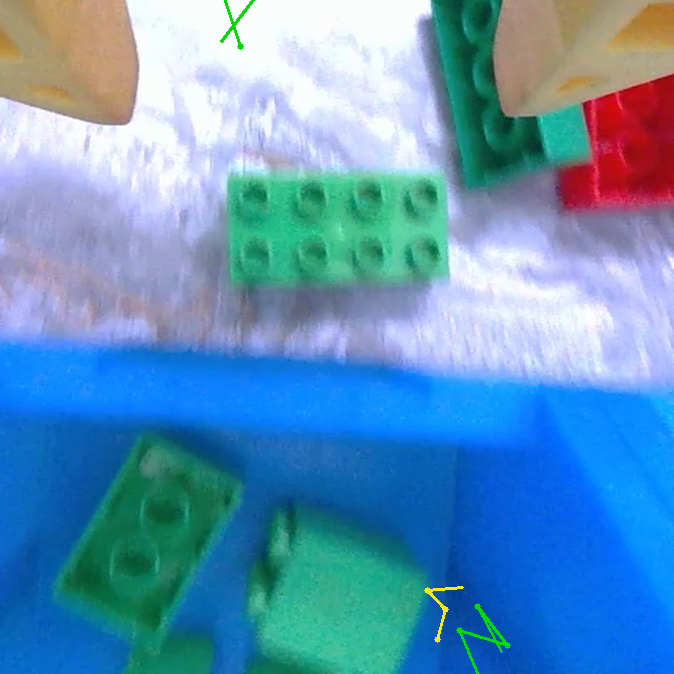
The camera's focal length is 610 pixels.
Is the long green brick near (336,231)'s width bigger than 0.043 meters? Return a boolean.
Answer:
false
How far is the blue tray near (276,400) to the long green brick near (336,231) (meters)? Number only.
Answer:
0.059
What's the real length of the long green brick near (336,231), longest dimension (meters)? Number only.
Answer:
0.063
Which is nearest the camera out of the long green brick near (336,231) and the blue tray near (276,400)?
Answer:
blue tray
